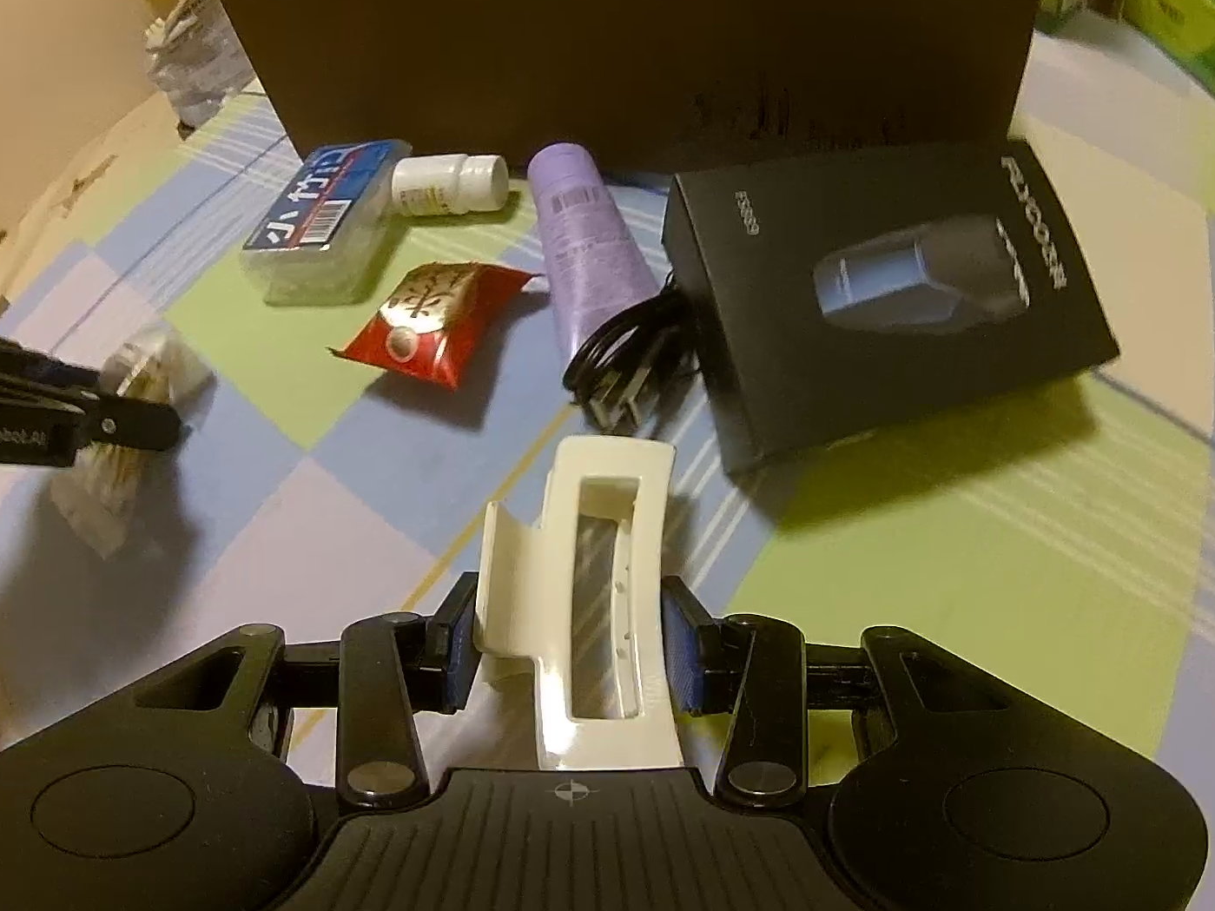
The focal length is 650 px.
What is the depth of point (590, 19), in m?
0.200
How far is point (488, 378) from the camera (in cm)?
21.9
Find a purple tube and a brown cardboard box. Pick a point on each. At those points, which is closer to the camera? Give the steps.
Purple tube: pixel (598, 271), depth ≈ 21.6 cm
Brown cardboard box: pixel (657, 4), depth ≈ 18.7 cm
Comparison: 18.7 < 21.6
Closer to the camera: brown cardboard box
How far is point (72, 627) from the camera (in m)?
0.190
